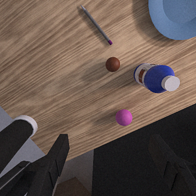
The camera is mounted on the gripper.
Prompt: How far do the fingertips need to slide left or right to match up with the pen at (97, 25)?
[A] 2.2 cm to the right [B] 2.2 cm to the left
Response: B

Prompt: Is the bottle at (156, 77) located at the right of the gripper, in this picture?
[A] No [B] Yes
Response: B

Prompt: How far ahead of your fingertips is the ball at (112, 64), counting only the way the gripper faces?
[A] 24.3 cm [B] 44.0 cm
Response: A

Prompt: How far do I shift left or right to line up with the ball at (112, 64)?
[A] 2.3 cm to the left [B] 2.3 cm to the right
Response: B

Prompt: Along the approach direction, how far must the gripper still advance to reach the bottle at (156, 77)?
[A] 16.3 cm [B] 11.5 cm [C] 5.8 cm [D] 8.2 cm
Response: A

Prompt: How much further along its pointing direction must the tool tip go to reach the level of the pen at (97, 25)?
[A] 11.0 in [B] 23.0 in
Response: A

